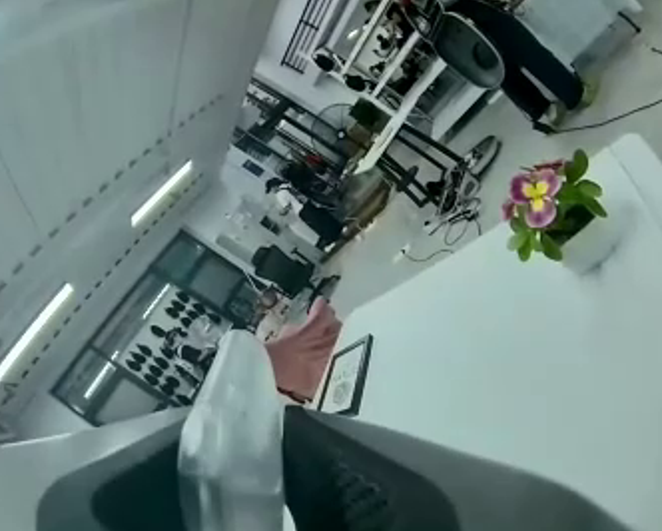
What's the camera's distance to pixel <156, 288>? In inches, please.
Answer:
Approx. 149.5 in
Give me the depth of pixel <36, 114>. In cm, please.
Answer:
Approx. 126.4 cm
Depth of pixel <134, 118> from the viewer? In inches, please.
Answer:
Approx. 91.1 in
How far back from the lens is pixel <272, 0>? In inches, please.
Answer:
Approx. 113.7 in
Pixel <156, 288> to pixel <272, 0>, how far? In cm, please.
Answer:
Approx. 411.7 cm
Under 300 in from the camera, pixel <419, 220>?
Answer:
Yes
